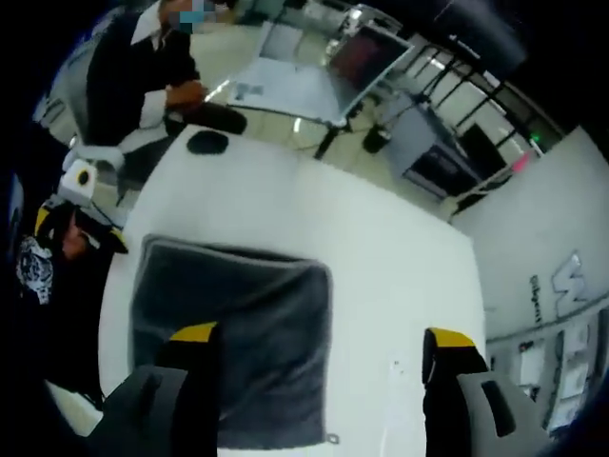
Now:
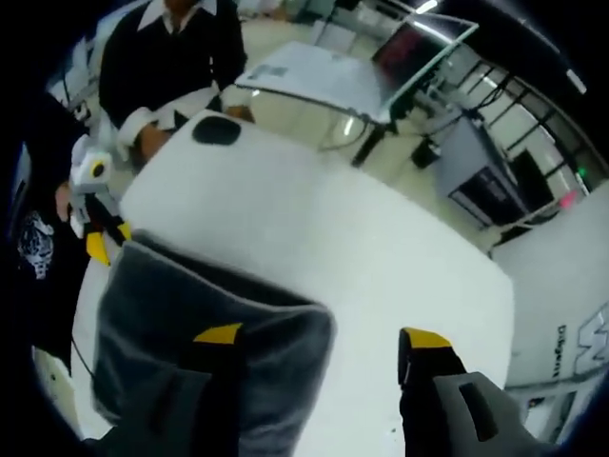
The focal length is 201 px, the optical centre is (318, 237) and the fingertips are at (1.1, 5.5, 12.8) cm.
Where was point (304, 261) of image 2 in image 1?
[299, 232]
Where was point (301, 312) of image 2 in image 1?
[305, 268]
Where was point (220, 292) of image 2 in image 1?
[239, 262]
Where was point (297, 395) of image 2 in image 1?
[315, 338]
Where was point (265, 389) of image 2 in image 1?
[289, 336]
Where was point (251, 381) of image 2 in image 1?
[276, 332]
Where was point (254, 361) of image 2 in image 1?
[274, 313]
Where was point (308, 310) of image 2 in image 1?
[309, 266]
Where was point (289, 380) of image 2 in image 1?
[306, 325]
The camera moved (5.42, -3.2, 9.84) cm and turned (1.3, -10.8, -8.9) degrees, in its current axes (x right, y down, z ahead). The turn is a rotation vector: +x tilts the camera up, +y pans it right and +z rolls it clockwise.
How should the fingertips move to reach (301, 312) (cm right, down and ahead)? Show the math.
Same point in image 1: (305, 268)
Lens distortion: too large to triangulate
Depth by eye ~ 24.6 cm
Right of the camera ~ -2.2 cm
Down from the camera ~ 9.7 cm
From the fingertips = (right, down, depth) - fingertips = (-2.2, 9.7, 24.6) - (1.1, 5.5, 12.8) = (-3.3, 4.2, 11.8) cm
Is that point where the fingertips would close? no
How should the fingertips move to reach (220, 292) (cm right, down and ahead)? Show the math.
Same point in image 1: (239, 262)
Lens distortion: too large to triangulate
Depth by eye ~ 22.1 cm
Right of the camera ~ -12.1 cm
Down from the camera ~ 6.8 cm
From the fingertips = (right, down, depth) - fingertips = (-12.1, 6.8, 22.1) - (1.1, 5.5, 12.8) = (-13.2, 1.3, 9.3) cm
Is that point where the fingertips would close? no
